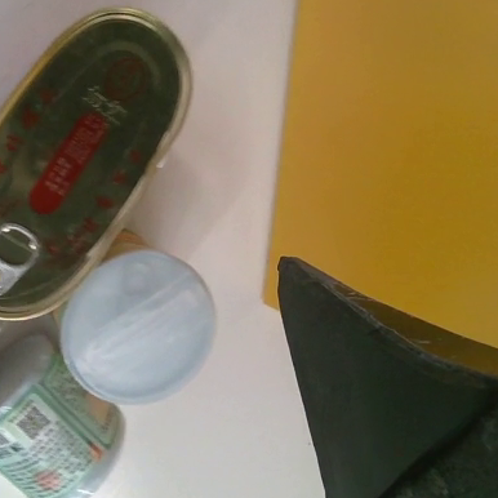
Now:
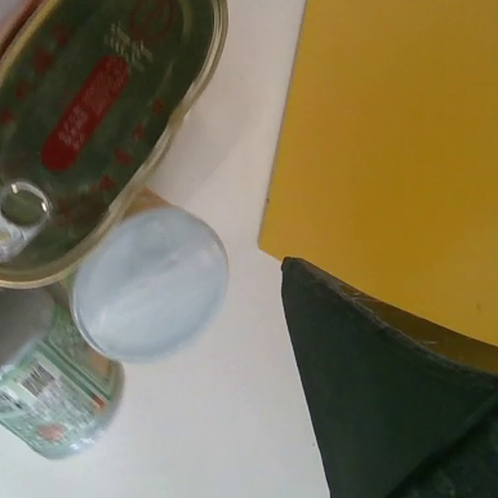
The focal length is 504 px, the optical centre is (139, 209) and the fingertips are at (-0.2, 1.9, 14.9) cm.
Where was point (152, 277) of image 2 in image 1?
[138, 316]
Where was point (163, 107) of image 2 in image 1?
[139, 157]
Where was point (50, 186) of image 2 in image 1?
[38, 228]
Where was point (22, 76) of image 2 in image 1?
[13, 132]
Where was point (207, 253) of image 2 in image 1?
[191, 293]
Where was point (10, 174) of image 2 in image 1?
[2, 217]
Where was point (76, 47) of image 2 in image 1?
[59, 106]
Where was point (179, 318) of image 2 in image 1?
[169, 358]
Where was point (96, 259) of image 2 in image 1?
[82, 297]
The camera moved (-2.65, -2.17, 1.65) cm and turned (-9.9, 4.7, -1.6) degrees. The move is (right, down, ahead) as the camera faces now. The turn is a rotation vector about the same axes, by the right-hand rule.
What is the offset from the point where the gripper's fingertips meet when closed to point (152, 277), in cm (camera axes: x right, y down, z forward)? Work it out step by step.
Match in image 1: (138, 316)
Lens distortion: small
With the camera's turn undone = (138, 316) rotated by (9.9, -4.7, 1.6) degrees = (95, 227)
Parallax in x = 95 - 152 = -57 px
Pixels from centre = 95 - 139 = -44 px
Depth = (focal length * move right - pixels from centre * move ahead) / parallax = (504 * (-2.65) - (-44) * 1.65) / (-57) = (-1335.6 - (-72.6)) / (-57) = -1263 / (-57) = 22.2 cm
Right of the camera = (x - centre x) * depth / focal length = (152 - 139) * 22.2 / 504 = 0.6 cm
Down from the camera = (y - centre y) * depth / focal length = (277 - 209) * 22.2 / 504 = 3.0 cm
From the fingertips = (right, down, depth) - fingertips = (0.6, 3.0, 22.2) - (-0.2, 1.9, 14.9) = (0.8, 1.1, 7.3) cm
If I closed now, would that point be between the fingertips? no
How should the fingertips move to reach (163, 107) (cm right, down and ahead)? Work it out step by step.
Match in image 1: (139, 157)
Lens distortion: small
With the camera's turn undone = (139, 157) rotated by (9.9, -4.7, 1.6) degrees = (100, 66)
Parallax in x = 100 - 163 = -63 px
Pixels from centre = 100 - 139 = -39 px
Depth = (focal length * move right - pixels from centre * move ahead) / parallax = (504 * (-2.65) - (-39) * 1.65) / (-63) = (-1335.6 - (-64.35)) / (-63) = -1271.25 / (-63) = 20.2 cm
Right of the camera = (x - centre x) * depth / focal length = (163 - 139) * 20.2 / 504 = 1.0 cm
Down from the camera = (y - centre y) * depth / focal length = (107 - 209) * 20.2 / 504 = -4.1 cm
From the fingertips = (right, down, depth) - fingertips = (1.0, -4.1, 20.2) - (-0.2, 1.9, 14.9) = (1.2, -6.0, 5.3) cm
If I closed now, would that point be between the fingertips? no
